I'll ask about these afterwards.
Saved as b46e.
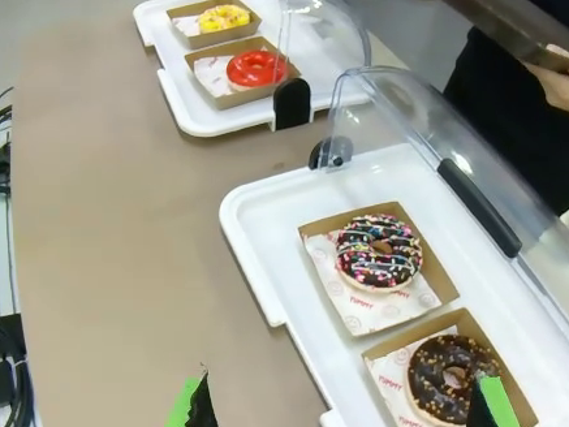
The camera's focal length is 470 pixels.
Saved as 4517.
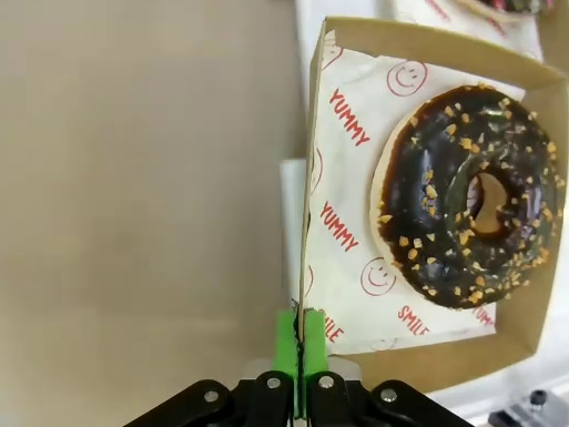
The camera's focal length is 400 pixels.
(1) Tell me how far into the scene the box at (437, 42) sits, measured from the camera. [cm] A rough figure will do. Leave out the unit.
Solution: 17
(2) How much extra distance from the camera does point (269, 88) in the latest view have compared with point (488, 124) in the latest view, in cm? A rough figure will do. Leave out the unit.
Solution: 6
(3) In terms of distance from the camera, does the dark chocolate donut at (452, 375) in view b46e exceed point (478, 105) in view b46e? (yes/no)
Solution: no
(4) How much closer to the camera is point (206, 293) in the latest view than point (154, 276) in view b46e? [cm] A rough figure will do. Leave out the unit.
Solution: 27
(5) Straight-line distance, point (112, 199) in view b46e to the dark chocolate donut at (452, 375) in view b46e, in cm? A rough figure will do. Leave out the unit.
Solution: 44
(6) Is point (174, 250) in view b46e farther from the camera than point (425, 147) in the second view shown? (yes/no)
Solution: yes
